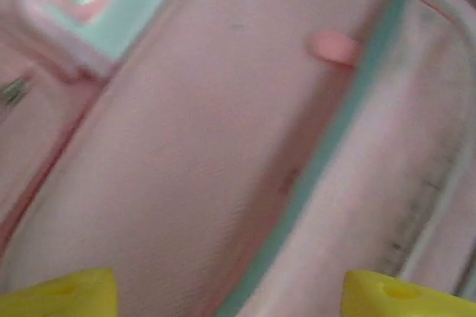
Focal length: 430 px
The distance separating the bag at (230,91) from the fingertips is 113 millimetres.
